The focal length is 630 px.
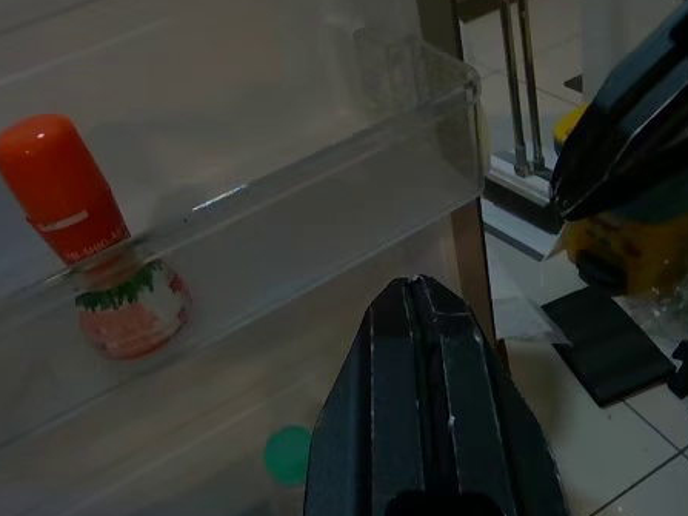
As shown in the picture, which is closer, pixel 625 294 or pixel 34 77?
pixel 34 77

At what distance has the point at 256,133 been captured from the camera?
0.335m

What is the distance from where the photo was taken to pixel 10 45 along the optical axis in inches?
10.46

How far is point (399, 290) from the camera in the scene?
101 mm

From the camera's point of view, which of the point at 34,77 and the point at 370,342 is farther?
the point at 34,77

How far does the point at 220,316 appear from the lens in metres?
0.255

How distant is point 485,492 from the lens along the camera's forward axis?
66mm

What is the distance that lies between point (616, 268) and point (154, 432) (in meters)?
0.819

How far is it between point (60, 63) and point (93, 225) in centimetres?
10.4

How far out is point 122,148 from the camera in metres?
0.307

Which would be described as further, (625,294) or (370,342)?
(625,294)

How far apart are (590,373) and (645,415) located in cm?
9.2

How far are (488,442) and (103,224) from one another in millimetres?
183

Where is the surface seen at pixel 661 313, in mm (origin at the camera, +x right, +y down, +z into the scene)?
(491, 86, 942)

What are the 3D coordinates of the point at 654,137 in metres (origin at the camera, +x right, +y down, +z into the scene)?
(0.086, -0.033, 0.165)

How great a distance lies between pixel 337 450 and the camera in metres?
0.076

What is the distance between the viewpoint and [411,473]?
68mm
